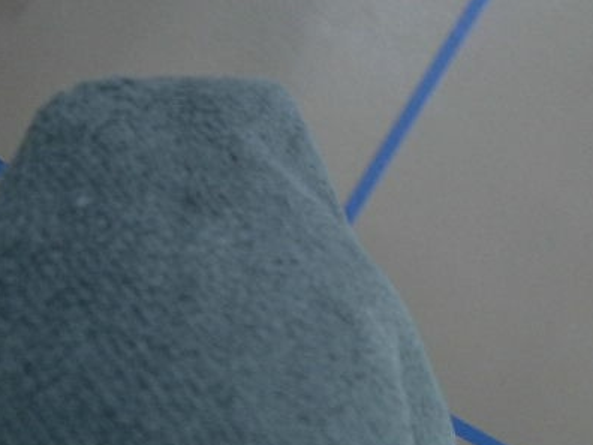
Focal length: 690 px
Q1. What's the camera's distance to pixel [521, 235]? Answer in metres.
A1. Roughly 0.439 meters.

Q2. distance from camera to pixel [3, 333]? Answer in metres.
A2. Roughly 0.080 meters.

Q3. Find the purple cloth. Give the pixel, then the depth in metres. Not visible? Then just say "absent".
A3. absent

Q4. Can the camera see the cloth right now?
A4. Yes.

